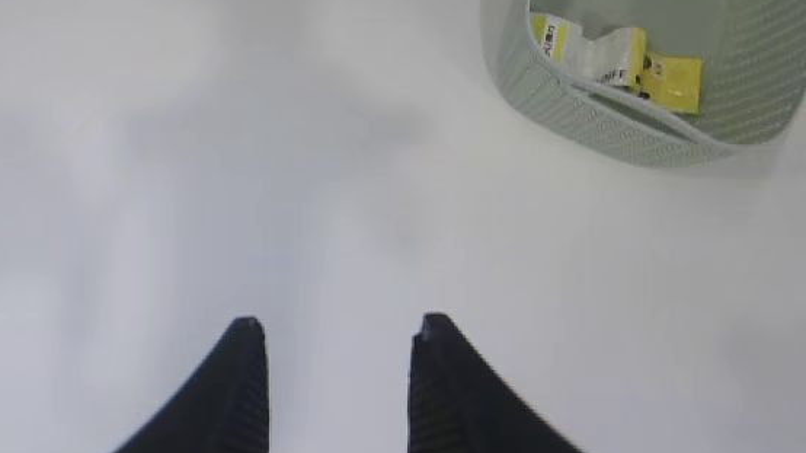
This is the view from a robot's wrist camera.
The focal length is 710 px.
- the paper at <610, 61> sideways distance from gripper: Right 17.3 centimeters.
- the paper at <610, 61> forward offset from fingertips along the gripper's axis: 32.4 centimeters.
